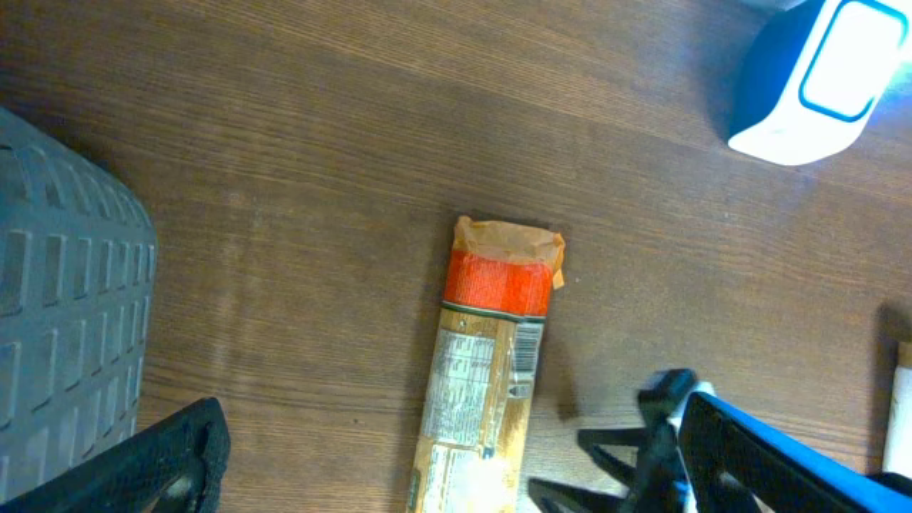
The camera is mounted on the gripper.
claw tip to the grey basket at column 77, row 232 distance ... 186 millimeters
